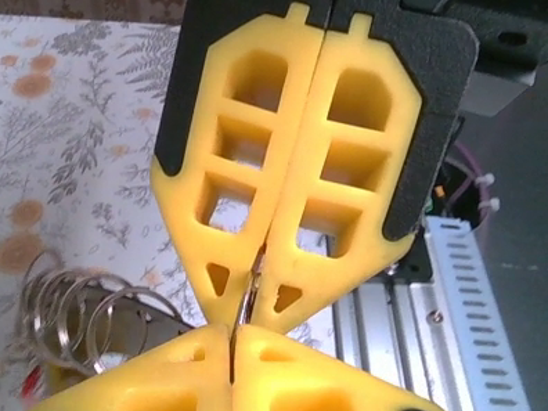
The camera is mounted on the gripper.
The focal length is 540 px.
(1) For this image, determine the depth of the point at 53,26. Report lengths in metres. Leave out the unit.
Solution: 0.627
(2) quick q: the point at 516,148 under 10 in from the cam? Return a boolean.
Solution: False
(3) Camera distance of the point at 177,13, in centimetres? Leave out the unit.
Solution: 71.0
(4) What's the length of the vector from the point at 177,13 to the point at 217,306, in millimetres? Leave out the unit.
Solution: 678
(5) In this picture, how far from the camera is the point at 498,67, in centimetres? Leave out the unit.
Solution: 13.4
